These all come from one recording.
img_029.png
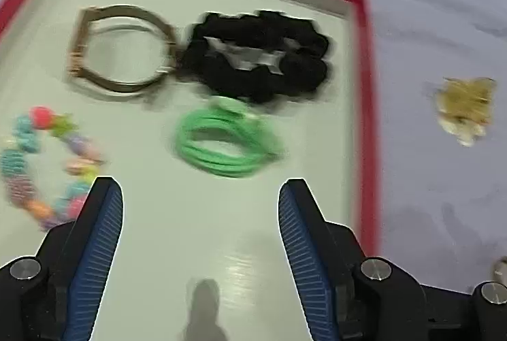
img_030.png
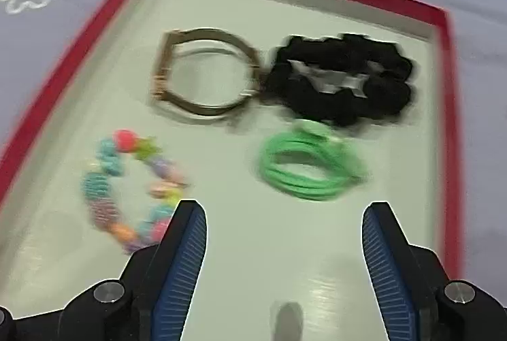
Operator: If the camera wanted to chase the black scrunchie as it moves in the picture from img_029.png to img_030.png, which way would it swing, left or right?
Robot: Right.
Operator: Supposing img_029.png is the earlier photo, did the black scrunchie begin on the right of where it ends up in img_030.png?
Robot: No.
